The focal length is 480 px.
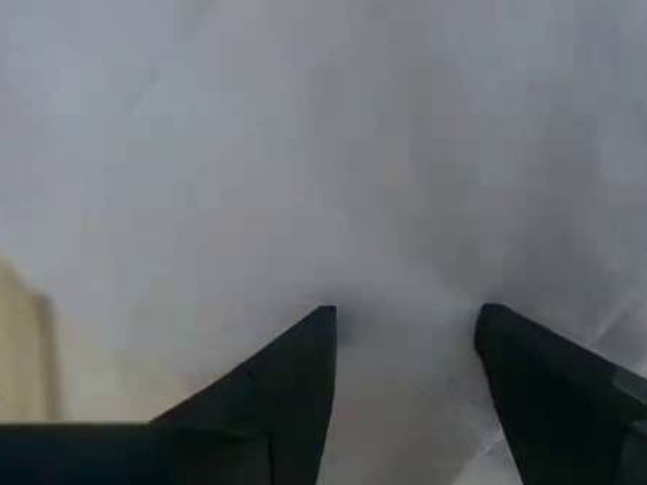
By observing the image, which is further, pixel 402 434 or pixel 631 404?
pixel 402 434

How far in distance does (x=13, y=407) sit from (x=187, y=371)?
4.2 cm

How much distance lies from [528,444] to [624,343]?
0.031 m

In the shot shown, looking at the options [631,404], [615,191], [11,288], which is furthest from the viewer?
[11,288]

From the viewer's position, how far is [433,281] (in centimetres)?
9.8

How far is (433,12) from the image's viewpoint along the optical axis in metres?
0.092

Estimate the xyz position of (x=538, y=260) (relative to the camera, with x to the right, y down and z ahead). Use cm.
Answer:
(4.4, 0.4, 9.5)

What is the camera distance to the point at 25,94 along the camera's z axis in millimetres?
110

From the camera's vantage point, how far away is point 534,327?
3.46 inches

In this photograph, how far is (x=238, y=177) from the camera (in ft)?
0.340

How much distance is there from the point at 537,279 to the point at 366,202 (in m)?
0.039

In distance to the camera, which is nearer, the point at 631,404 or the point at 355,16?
the point at 631,404

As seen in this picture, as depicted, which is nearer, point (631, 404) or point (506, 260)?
point (631, 404)

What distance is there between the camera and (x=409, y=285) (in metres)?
0.099

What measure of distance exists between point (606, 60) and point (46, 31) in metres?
0.117

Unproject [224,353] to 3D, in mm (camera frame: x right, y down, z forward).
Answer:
(-22, 25, 108)

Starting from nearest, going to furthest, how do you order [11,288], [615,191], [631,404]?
[631,404] → [615,191] → [11,288]

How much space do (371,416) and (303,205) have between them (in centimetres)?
4.8

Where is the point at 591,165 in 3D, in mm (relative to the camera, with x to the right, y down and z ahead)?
(53, -15, 89)

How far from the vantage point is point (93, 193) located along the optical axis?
11.0 cm

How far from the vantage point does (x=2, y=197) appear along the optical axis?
11.4cm

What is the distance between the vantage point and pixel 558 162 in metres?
0.091

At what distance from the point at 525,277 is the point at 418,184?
2.9 cm
